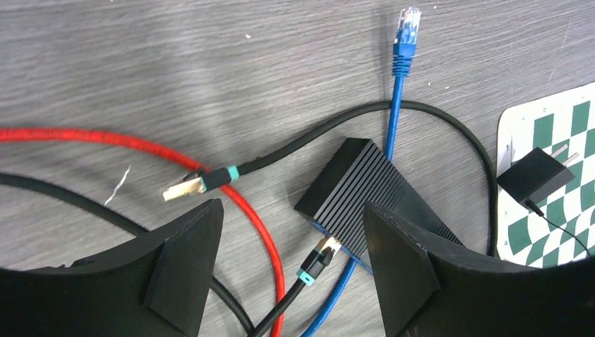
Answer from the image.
Tool tip moves 0.04 m along its heading. Still short of the plug @ (534, 178) afterwards?
=> Yes
My fingers vs the plug @ (534, 178): how far apart, left to right?
=> 0.231 m to the right
